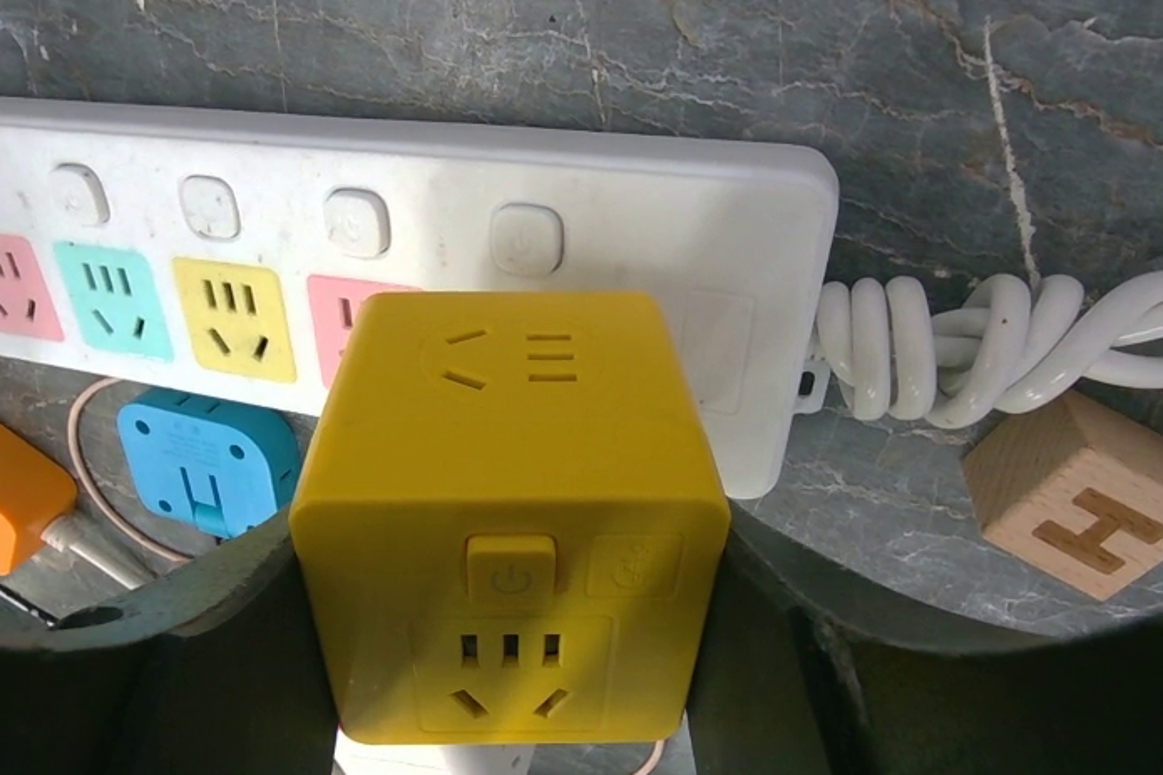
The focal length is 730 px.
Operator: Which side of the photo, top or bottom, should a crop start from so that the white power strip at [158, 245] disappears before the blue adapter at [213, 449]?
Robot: Top.
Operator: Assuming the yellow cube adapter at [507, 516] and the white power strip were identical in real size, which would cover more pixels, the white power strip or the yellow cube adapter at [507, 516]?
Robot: The yellow cube adapter.
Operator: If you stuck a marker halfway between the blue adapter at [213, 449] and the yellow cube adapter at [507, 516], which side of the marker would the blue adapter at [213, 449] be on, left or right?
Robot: Left.
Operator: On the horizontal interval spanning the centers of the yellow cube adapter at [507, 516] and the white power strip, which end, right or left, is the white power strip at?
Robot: Left.
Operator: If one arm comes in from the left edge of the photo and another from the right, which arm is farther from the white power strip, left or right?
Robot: Right.
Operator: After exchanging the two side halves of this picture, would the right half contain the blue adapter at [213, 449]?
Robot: Yes.
